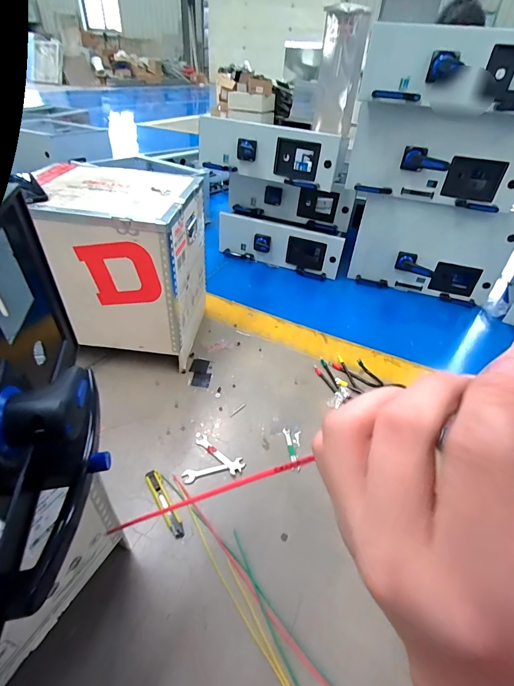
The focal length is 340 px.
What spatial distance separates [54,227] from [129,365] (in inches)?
17.42

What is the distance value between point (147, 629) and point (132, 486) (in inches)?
10.37

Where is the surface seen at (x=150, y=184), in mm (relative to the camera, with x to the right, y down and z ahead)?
(-281, -419, 899)

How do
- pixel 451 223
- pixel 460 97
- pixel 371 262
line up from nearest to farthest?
1. pixel 460 97
2. pixel 451 223
3. pixel 371 262

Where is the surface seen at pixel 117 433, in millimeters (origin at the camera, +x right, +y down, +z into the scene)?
(-354, 229, 862)

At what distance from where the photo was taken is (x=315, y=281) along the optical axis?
156.4cm

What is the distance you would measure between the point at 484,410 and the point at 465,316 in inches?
62.04

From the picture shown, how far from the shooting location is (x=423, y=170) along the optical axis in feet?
3.96

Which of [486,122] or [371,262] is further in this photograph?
[371,262]

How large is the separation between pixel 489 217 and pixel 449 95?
1.468 feet

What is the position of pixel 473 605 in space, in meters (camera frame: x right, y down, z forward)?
(0.060, 0.073, 0.095)

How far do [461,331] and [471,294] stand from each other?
6.30 inches

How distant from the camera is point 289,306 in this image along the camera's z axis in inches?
63.10

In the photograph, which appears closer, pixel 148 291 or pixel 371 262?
pixel 148 291

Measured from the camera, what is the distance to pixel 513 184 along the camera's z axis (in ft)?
3.75

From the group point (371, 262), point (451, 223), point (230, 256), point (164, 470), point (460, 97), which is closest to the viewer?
point (164, 470)

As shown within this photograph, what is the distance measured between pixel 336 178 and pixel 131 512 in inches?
62.43

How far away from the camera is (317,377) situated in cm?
106.0

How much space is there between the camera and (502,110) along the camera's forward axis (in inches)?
40.03

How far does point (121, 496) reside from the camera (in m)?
0.72

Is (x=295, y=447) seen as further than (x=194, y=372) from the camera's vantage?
No

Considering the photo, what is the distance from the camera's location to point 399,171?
1.23 metres

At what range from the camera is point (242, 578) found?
64.4 cm
